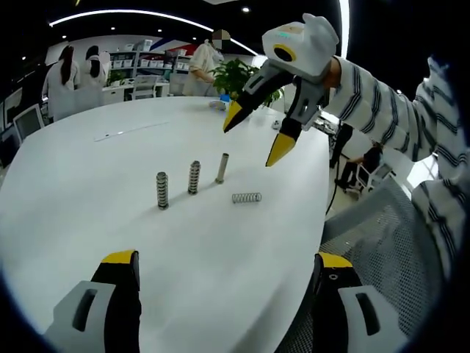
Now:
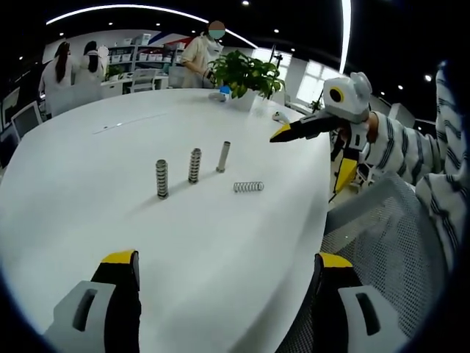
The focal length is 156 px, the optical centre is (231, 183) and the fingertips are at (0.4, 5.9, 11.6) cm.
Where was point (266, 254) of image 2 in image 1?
[264, 263]
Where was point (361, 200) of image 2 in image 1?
[360, 208]
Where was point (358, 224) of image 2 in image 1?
[357, 231]
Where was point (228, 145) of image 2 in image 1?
[226, 157]
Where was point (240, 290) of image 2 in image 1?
[238, 296]
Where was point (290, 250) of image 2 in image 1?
[288, 258]
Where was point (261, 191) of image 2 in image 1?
[259, 202]
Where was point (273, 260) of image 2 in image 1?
[271, 268]
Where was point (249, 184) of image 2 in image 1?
[247, 195]
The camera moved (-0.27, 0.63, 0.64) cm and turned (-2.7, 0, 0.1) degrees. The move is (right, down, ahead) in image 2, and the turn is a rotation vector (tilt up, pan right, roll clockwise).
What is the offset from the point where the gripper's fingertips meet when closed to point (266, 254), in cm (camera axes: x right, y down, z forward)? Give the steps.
In image 1: (264, 263)
Lens distortion: too large to triangulate
Estimated depth ≈ 17.8 cm
Right of the camera ≈ 4.5 cm
Down from the camera ≈ 9.0 cm
From the fingertips = (right, down, depth) - fingertips = (4.5, 9.0, 17.8) - (0.4, 5.9, 11.6) = (4.1, 3.1, 6.2) cm
Is that point where the fingertips would close? no
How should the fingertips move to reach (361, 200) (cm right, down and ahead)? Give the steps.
In image 1: (360, 208)
Lens distortion: too large to triangulate
Estimated depth ≈ 21.4 cm
Right of the camera ≈ 24.5 cm
Down from the camera ≈ 3.2 cm
From the fingertips = (right, down, depth) - fingertips = (24.5, 3.2, 21.4) - (0.4, 5.9, 11.6) = (24.1, -2.7, 9.8) cm
Is that point where the fingertips would close? no
